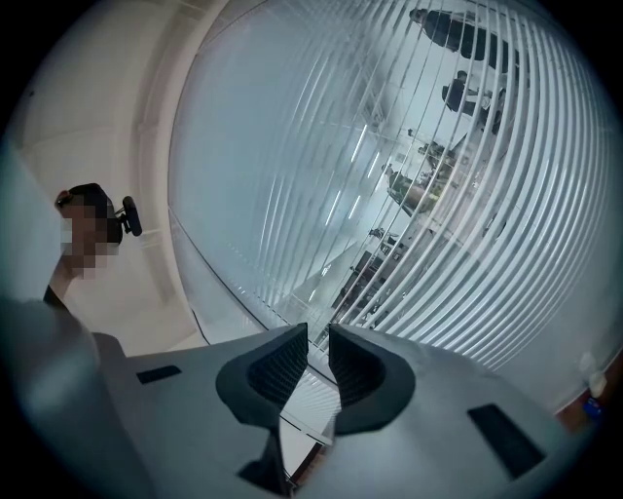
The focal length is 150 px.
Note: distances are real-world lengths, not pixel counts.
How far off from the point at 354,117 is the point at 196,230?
0.626 m

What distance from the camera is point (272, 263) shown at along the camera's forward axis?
30.8cm

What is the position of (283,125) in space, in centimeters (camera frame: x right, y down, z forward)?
(-5.3, -22.0, 21.0)

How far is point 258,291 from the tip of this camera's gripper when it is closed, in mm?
290

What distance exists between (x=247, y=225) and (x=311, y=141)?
21.8 cm

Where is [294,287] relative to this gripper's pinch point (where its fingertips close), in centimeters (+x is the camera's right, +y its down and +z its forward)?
(-3.3, 2.4, 18.9)

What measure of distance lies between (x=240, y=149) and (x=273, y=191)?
0.142m

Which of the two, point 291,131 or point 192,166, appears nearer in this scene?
point 291,131

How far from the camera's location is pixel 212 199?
366 millimetres

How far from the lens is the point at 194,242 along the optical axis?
529 mm

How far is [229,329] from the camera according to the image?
591 mm

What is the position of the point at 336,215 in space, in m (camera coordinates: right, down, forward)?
(0.034, -0.052, 0.216)

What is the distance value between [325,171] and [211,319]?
994mm

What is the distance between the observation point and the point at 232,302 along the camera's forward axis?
0.449 metres

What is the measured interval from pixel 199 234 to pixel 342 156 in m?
0.568

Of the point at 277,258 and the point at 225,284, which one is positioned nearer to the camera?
the point at 277,258

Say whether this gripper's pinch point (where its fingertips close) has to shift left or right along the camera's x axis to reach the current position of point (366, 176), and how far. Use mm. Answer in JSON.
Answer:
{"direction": "right", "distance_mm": 78}

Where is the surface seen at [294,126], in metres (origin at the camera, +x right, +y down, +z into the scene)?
(-0.033, -0.209, 0.203)

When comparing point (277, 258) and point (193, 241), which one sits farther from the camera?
point (193, 241)

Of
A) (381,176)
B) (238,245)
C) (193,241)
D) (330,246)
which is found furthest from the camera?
(193,241)

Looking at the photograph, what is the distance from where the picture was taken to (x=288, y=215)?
25.7 cm

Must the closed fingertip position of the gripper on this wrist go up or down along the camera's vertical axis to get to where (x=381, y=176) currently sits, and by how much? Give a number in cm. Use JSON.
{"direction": "up", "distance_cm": 15.0}

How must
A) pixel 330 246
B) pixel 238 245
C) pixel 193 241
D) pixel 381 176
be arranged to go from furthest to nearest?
1. pixel 193 241
2. pixel 238 245
3. pixel 330 246
4. pixel 381 176

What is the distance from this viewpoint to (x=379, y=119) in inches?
5.82

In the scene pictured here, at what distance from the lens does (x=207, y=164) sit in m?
0.345

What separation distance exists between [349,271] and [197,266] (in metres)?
0.702

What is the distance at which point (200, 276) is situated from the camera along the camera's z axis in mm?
592
